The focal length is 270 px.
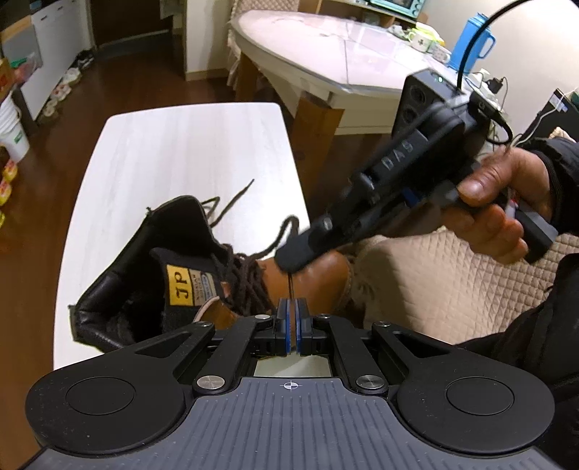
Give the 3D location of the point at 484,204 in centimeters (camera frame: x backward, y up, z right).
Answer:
(-15.8, 2.4, 14.0)

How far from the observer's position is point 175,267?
170 millimetres

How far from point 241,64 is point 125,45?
2.304 meters

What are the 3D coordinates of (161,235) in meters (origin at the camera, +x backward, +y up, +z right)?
(-0.177, 0.002, -0.091)

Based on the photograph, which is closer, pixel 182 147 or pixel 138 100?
pixel 182 147

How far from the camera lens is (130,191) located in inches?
15.21

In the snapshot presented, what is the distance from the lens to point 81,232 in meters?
0.334

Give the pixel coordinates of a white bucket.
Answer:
[11,137]

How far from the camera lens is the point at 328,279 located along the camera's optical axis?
29.5 cm

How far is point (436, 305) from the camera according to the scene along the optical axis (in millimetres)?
622

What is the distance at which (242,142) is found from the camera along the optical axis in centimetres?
47.5

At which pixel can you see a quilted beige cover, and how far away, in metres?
[434,282], 0.655 metres

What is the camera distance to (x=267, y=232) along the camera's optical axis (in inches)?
15.39

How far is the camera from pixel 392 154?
143 mm

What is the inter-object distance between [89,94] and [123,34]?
3.962 ft

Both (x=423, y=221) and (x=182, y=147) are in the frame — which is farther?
(x=423, y=221)

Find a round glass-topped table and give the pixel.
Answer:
(325, 47)

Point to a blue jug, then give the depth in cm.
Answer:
(464,37), 74.8 cm

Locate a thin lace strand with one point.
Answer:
(290, 287)

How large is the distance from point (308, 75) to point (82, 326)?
23.06 inches

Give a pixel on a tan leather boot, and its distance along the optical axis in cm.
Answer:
(325, 278), 29.5 cm

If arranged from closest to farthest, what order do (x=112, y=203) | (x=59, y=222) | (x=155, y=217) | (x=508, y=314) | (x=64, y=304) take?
1. (x=155, y=217)
2. (x=64, y=304)
3. (x=112, y=203)
4. (x=508, y=314)
5. (x=59, y=222)

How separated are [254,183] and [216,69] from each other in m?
1.732
